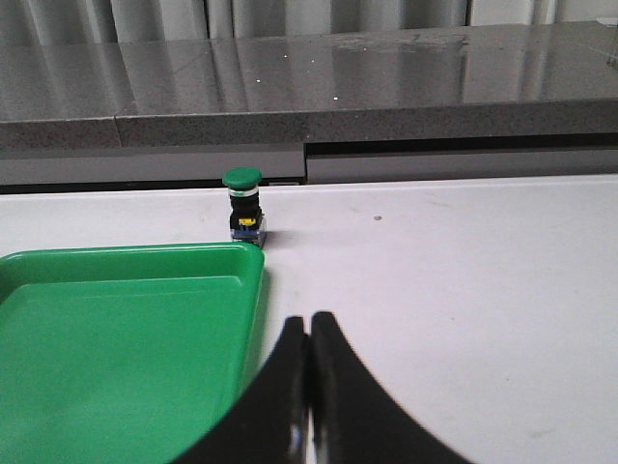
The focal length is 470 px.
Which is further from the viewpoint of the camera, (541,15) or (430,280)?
(541,15)

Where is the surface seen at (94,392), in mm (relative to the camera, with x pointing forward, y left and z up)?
(330, 146, -118)

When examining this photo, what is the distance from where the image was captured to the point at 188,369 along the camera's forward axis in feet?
1.127

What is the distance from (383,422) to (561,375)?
1.015 feet

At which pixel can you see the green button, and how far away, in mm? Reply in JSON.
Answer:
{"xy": [242, 203], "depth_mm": 456}

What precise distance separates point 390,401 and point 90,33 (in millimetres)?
1348

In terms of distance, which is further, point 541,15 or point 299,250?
point 541,15

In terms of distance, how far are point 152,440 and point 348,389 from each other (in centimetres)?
26.0

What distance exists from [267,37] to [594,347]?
94.8 centimetres

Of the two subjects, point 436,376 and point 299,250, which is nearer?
point 436,376

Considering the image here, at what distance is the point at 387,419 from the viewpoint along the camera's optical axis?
71 mm

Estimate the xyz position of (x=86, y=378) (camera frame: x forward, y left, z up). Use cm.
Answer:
(34.2, 15.6, -11.2)

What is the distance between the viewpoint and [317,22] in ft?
3.815

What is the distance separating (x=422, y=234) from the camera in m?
0.489

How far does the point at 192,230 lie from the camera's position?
52.8cm

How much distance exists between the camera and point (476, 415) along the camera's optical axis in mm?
299

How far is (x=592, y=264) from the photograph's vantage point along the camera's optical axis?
0.430m

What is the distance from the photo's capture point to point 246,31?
1158mm
